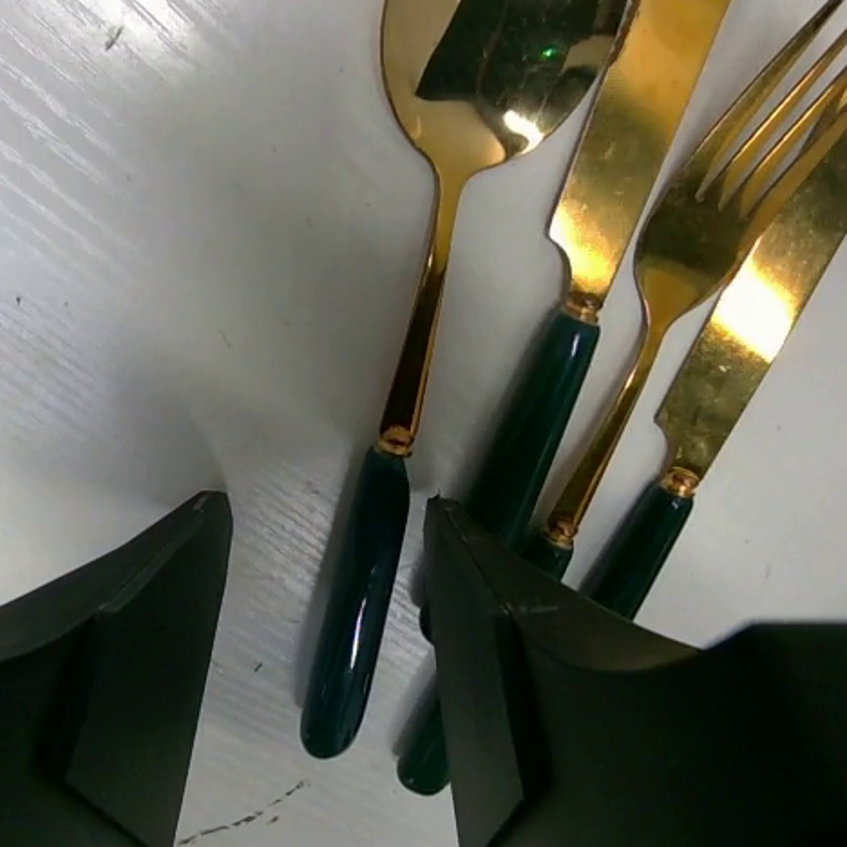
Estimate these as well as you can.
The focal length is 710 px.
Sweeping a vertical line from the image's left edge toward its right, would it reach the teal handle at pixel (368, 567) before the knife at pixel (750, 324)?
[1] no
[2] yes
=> [2]
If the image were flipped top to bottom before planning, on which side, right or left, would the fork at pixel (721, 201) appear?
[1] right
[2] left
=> [1]
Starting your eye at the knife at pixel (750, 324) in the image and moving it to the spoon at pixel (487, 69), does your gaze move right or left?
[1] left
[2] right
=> [1]
